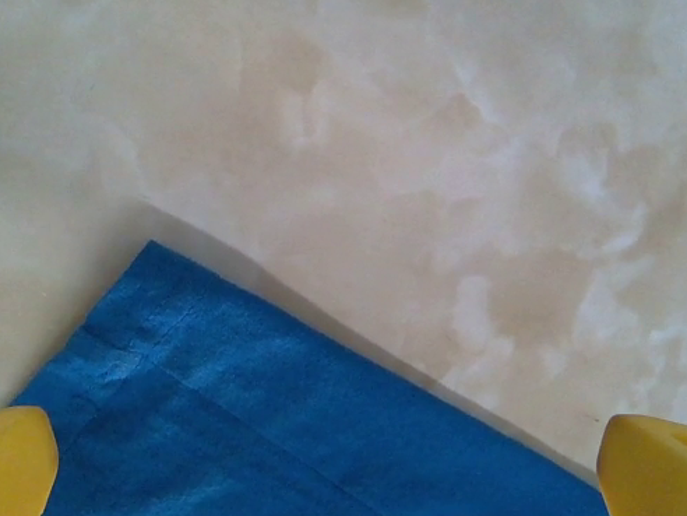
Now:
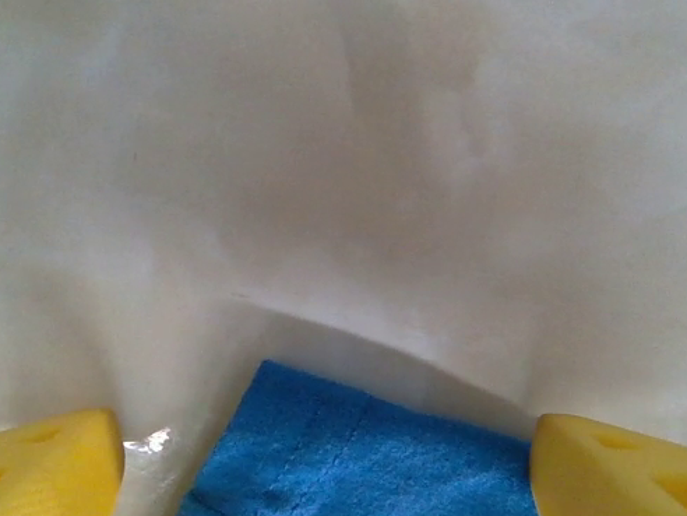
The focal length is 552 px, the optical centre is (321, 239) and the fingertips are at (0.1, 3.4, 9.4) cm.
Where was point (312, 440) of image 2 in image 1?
[178, 292]
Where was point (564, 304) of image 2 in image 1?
[345, 241]
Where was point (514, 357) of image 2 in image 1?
[312, 270]
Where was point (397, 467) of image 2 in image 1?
[229, 323]
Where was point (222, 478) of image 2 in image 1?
[110, 313]
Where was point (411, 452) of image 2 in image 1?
[240, 313]
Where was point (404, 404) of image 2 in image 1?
[240, 285]
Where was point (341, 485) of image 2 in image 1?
[190, 332]
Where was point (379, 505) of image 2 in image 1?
[213, 351]
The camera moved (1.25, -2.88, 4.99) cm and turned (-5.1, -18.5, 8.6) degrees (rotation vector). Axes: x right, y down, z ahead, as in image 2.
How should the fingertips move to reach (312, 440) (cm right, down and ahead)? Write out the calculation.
In image 1: (178, 292)
Lens distortion: small
Without the rotation = (178, 292) rotated by (5.1, 18.5, -8.6) degrees = (365, 249)
Parallax in y = 249 - 440 = -191 px
Pixels from centre = 249 - 239 = 10 px
Depth = (focal length * move down - pixels from centre * move ahead) / parallax = (552 * (-2.88) - 10 * 4.99) / (-191) = (-1589.76 - 49.9) / (-191) = -1639.66 / (-191) = 8.6 cm
Right of the camera = (x - centre x) * depth / focal length = (312 - 321) * 8.6 / 552 = -0.1 cm
Down from the camera = (y - centre y) * depth / focal length = (440 - 239) * 8.6 / 552 = 3.1 cm
Offset = (right, down, depth) - fingertips = (-0.1, 3.1, 8.6) - (0.1, 3.4, 9.4) = (-0.2, -0.3, -0.8) cm
If I closed now, would that point be between the fingertips? yes
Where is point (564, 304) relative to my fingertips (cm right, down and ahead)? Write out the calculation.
In image 1: (345, 241)
Lens distortion: small
Without the rotation = (345, 241) rotated by (5.1, 18.5, -8.6) degrees = (529, 172)
Parallax in y = 172 - 304 = -132 px
Pixels from centre = 172 - 239 = -67 px
Depth = (focal length * move down - pixels from centre * move ahead) / parallax = (552 * (-2.88) - (-67) * 4.99) / (-132) = (-1589.76 - (-334.33)) / (-132) = -1255.43 / (-132) = 9.5 cm
Right of the camera = (x - centre x) * depth / focal length = (564 - 321) * 9.5 / 552 = 4.2 cm
Down from the camera = (y - centre y) * depth / focal length = (304 - 239) * 9.5 / 552 = 1.1 cm
Offset = (right, down, depth) - fingertips = (4.2, 1.1, 9.5) - (0.1, 3.4, 9.4) = (4.1, -2.3, 0.1) cm
If I closed now, would that point be between the fingertips? no
